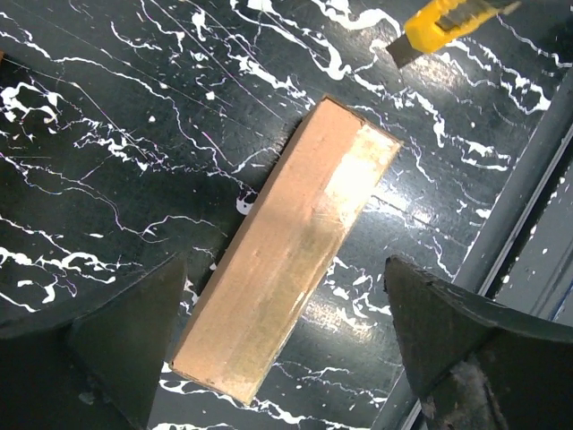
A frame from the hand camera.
Q1. Which side, left or right, should the arm veer to avoid clipping the knife near (439,21)?
A1. Left

Q2. Would pulling the knife near (439,21) to the right bring it closer to the centre of the photo?
A2. No

